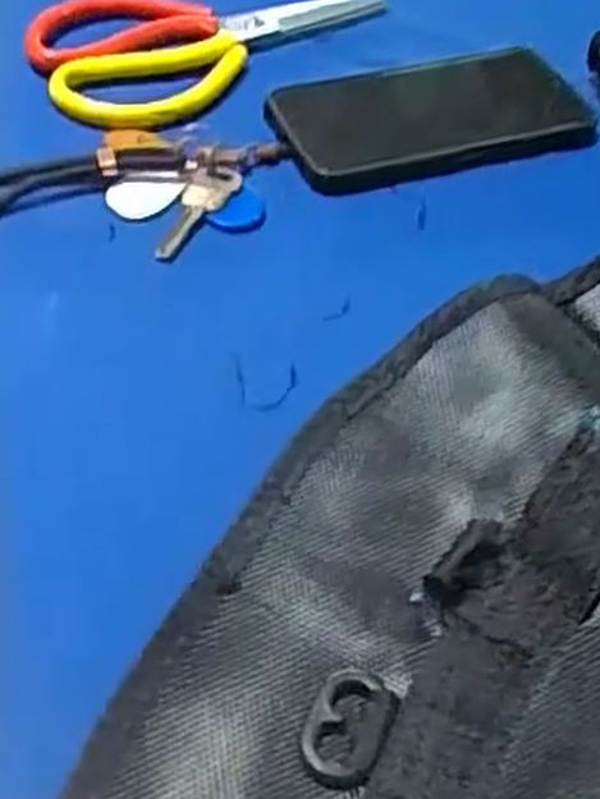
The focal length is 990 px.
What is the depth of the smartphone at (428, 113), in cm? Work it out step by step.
Edge pixels: (284, 144), (581, 96)
Real size across the view ≈ 15.5 cm
Size in the image = √((581 − 284)² + (144 − 96)²) = 301 px
Distance from the camera = focal length × real size / size in the image = 990 × 15.5 / 301 = 51.0 cm
